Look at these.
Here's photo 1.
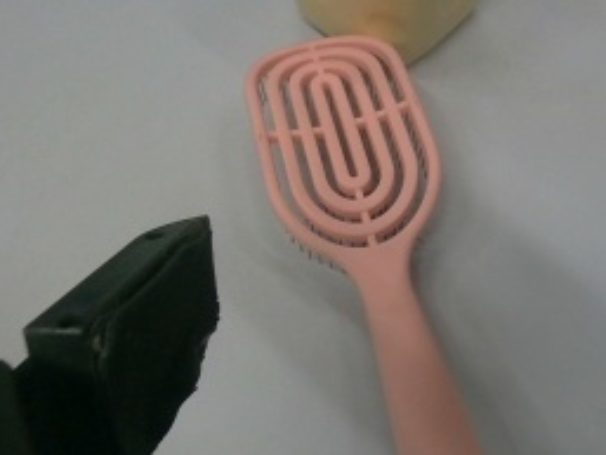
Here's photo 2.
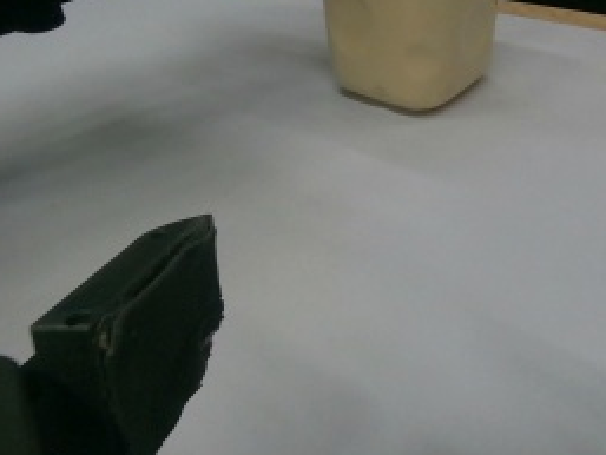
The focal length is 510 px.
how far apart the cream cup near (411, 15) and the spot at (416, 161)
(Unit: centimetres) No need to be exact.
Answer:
7 centimeters
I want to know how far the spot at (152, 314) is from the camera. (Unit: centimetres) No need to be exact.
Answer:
7 centimeters
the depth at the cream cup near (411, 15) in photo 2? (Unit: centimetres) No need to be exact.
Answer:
25 centimeters
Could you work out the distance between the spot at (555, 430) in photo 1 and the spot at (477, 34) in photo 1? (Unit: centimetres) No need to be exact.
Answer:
20 centimeters
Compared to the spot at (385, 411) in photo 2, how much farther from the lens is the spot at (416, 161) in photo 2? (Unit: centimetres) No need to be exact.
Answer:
10 centimeters
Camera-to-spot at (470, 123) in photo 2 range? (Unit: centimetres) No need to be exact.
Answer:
28 centimeters
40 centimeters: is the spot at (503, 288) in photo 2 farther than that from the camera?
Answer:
no
